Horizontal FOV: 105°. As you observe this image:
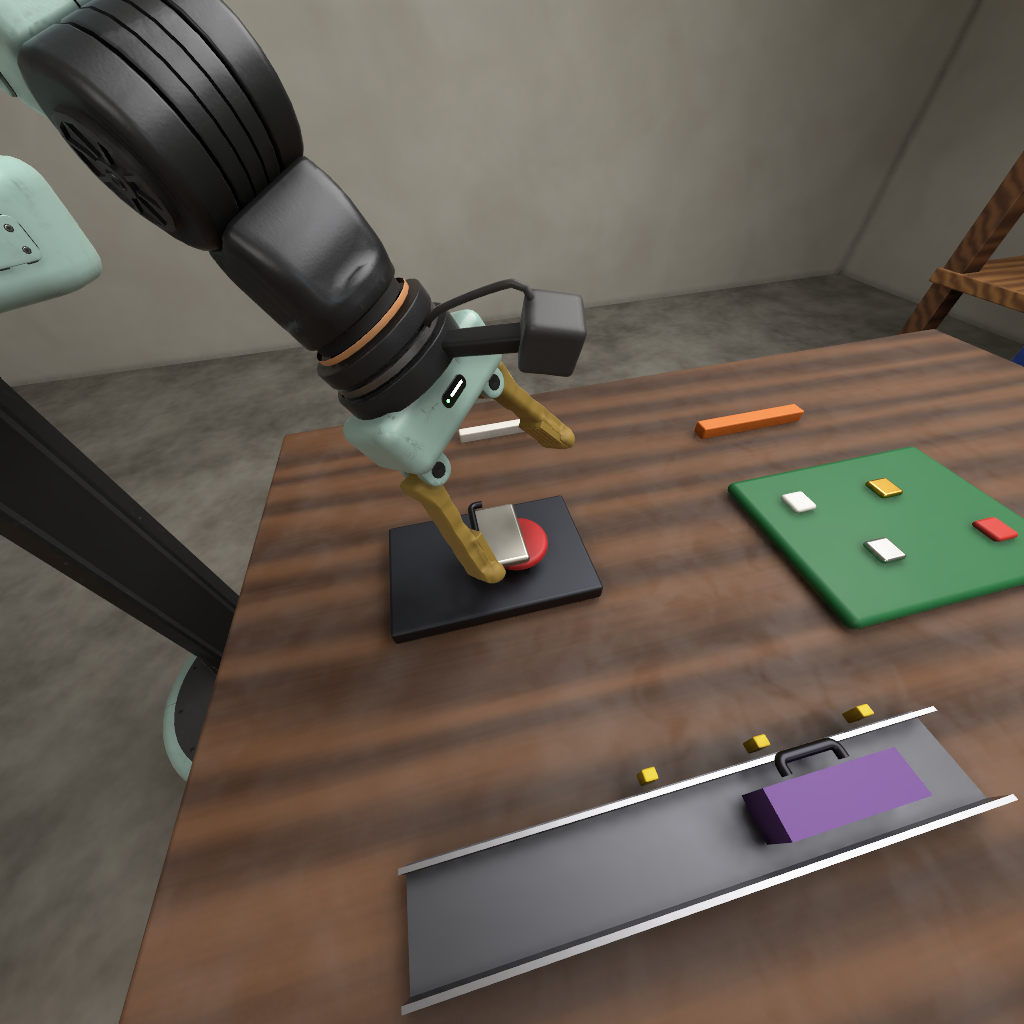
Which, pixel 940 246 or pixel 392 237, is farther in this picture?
pixel 940 246

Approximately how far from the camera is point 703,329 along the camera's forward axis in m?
2.285

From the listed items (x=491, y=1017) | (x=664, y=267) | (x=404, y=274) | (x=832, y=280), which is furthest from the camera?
(x=832, y=280)

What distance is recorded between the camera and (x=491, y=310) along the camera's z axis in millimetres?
2456

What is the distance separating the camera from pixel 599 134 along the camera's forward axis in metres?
1.965

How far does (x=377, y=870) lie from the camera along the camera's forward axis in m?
0.214

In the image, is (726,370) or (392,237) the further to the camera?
(392,237)

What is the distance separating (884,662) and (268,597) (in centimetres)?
48.2

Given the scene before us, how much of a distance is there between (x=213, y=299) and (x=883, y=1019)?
2.955 metres

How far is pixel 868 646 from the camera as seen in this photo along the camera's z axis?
0.935 ft

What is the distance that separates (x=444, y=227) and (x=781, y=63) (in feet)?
6.074

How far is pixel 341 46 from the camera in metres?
1.587

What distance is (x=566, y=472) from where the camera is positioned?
1.400 feet

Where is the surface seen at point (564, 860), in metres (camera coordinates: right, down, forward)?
(0.028, 0.185, 0.206)

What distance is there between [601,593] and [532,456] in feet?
0.627

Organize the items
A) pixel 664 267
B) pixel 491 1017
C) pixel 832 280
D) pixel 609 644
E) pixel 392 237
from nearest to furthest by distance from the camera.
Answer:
pixel 491 1017
pixel 609 644
pixel 392 237
pixel 664 267
pixel 832 280

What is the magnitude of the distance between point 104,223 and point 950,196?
14.360ft

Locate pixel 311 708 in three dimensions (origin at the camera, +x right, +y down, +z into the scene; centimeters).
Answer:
(-14.1, 13.8, 27.2)

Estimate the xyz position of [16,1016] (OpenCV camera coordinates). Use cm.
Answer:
(-82.6, 84.1, 64.6)

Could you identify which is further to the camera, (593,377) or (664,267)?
(664,267)

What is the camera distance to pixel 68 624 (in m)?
1.139

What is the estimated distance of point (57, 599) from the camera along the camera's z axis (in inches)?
47.23

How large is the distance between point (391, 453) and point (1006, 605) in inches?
18.46
